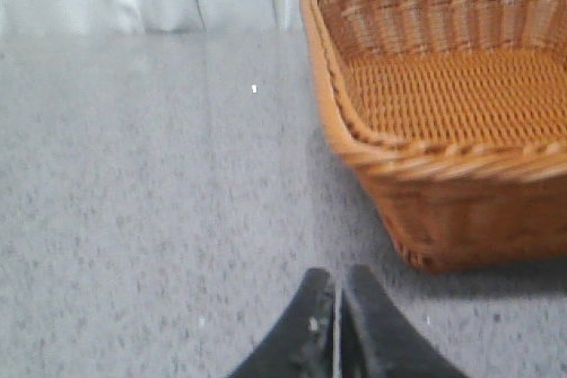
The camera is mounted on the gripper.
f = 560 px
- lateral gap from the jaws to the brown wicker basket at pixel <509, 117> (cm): right by 11.7
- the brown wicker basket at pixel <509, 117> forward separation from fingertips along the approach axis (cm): 25.0
